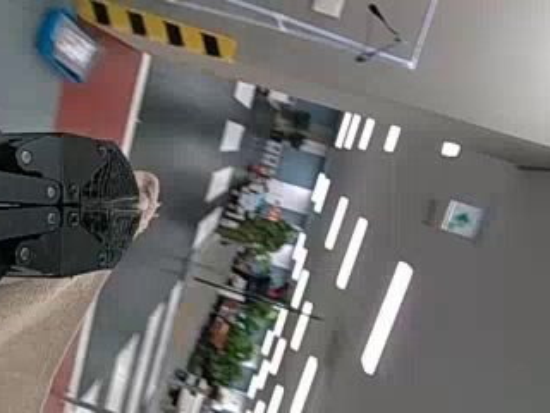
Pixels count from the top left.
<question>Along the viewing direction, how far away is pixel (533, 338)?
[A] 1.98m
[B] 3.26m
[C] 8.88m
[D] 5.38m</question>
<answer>A</answer>
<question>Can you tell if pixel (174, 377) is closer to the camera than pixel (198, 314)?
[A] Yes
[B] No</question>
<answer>A</answer>
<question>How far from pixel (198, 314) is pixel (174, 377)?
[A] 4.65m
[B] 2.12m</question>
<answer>B</answer>
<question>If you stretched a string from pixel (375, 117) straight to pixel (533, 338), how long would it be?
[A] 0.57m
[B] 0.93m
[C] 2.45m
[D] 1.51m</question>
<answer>D</answer>
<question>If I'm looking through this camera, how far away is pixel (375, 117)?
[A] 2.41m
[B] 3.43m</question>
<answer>A</answer>
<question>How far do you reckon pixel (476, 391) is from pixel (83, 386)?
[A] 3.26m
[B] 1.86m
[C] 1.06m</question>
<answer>A</answer>
